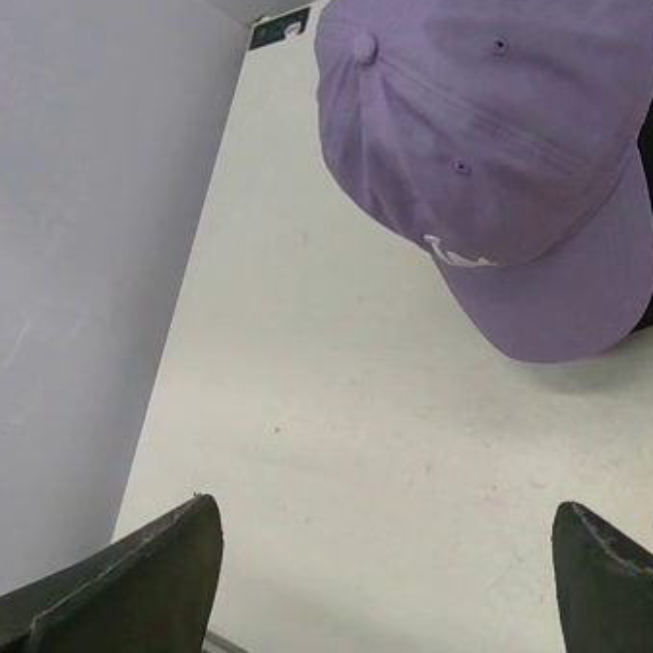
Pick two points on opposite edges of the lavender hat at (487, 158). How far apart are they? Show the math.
Physical span ≈ 17.2 cm
Endpoints: (324, 158), (640, 158)
Span in pixels = 640 − 324 = 316 px
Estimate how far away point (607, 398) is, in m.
0.528
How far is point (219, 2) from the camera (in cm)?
93.7
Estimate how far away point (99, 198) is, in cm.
88.4
